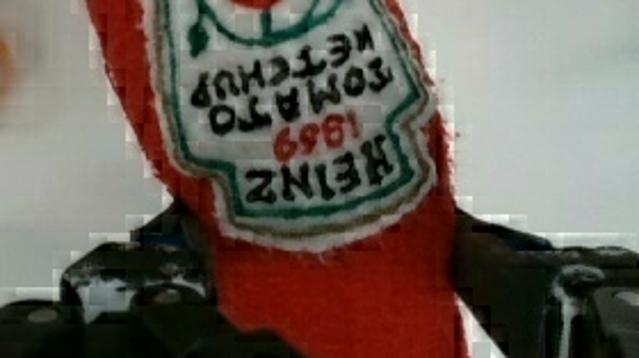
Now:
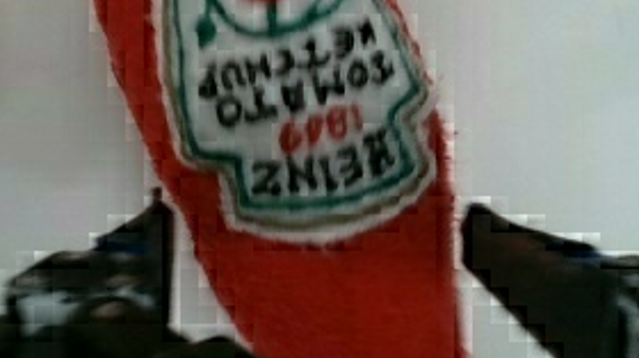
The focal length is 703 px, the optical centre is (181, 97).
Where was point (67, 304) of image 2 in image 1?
on the gripper
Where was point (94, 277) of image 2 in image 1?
on the gripper
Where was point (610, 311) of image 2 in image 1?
on the gripper
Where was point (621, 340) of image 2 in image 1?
on the gripper
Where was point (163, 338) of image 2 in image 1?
on the gripper
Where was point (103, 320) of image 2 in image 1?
on the gripper
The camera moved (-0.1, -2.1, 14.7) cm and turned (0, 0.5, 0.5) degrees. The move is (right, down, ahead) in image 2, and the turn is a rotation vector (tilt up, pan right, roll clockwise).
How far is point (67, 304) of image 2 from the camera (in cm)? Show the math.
In image 1: it moves with the camera, so can't triangulate
Depth by eye ≈ 10.8 cm
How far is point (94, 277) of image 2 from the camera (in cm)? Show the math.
In image 1: it moves with the camera, so can't triangulate
Depth by eye ≈ 11.8 cm
